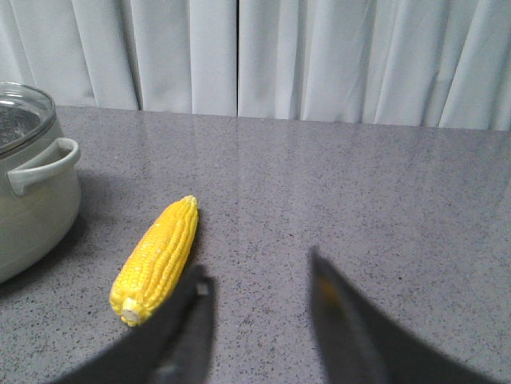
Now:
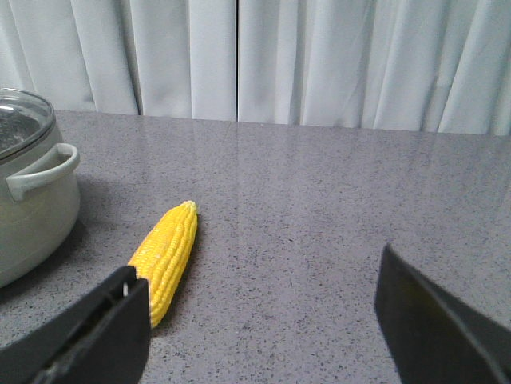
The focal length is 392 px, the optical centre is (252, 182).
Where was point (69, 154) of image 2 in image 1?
[70, 148]
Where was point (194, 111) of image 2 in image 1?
[194, 106]
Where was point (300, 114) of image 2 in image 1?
[301, 109]
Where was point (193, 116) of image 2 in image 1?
[194, 111]
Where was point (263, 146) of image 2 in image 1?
[264, 141]
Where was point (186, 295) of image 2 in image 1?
hidden
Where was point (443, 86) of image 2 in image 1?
[444, 81]
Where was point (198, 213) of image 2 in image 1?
[198, 208]
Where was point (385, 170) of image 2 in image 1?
[385, 165]
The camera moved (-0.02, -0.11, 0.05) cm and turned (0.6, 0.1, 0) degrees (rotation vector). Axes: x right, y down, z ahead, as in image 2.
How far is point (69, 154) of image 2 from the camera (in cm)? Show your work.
Same point in image 1: (70, 148)
Lens distortion: small
Corrected for the turn = (70, 148) rotated by (-0.6, -0.1, 0) degrees = (69, 152)
Parallax in y = 152 - 154 = -2 px, too small to triangulate
Depth by eye ~ 38.8 cm
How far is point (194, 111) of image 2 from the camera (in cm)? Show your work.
Same point in image 1: (194, 106)
Lens distortion: small
Corrected for the turn = (194, 106) rotated by (-0.6, -0.1, 0) degrees = (193, 110)
Parallax in x = 193 - 194 = -1 px, too small to triangulate
Depth by eye ~ 77.1 cm
